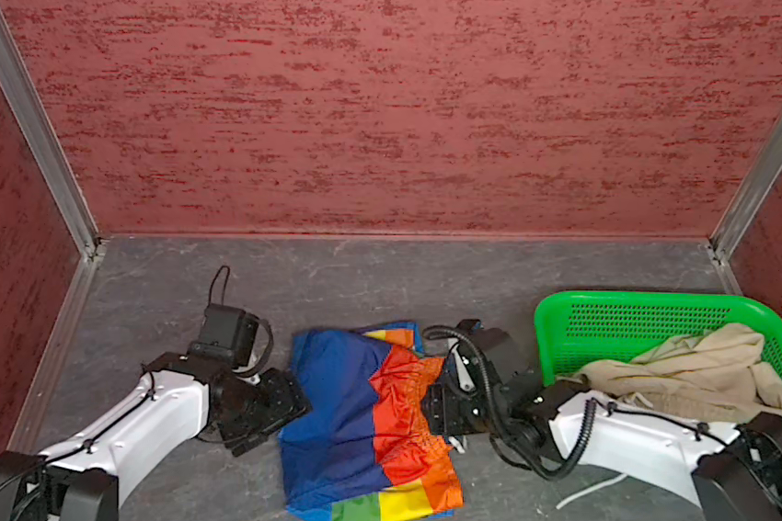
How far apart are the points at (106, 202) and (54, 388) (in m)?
0.361
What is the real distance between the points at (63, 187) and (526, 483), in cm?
91.0
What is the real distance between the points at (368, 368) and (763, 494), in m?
0.599
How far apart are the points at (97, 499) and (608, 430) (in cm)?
43.3
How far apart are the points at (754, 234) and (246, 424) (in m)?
0.970
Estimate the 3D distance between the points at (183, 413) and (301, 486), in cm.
30.3
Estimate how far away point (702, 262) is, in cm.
122.0
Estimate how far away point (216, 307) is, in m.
0.753
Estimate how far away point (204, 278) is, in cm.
118.3
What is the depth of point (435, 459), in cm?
91.4
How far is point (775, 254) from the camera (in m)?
1.144
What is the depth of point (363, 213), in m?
1.233
